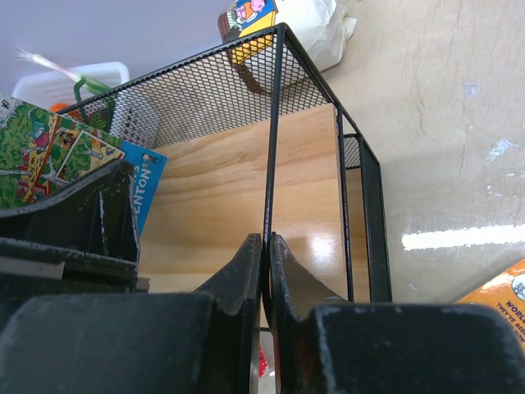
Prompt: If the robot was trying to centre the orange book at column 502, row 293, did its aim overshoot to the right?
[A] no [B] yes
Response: A

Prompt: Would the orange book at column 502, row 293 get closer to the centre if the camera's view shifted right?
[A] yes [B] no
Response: A

